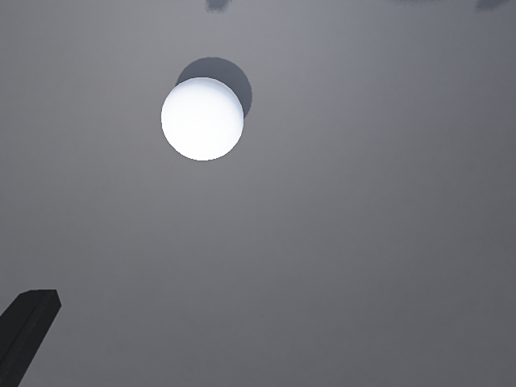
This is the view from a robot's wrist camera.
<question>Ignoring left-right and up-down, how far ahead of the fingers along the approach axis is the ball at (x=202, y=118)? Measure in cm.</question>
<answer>That'd be 11 cm.</answer>
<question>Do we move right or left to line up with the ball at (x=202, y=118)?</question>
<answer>Going by the photo, left.</answer>
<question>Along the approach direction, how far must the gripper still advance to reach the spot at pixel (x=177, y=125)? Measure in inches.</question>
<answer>4 in in the pointing direction.</answer>
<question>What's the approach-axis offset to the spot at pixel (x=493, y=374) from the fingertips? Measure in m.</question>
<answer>0.15 m in the pointing direction.</answer>
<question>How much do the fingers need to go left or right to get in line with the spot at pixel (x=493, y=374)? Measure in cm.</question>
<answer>Best guess: 18 cm to the right.</answer>
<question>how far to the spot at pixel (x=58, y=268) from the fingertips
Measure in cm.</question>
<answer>About 25 cm from the spot at pixel (x=58, y=268).</answer>
